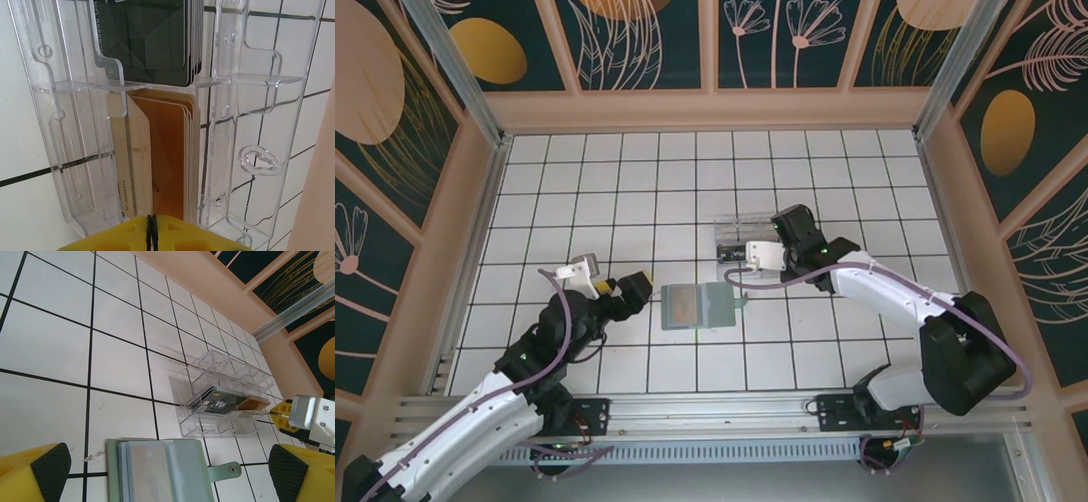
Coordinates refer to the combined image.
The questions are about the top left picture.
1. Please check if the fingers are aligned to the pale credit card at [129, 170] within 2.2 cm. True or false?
True
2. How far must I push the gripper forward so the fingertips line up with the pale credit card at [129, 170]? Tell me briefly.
It's 3.8 cm.
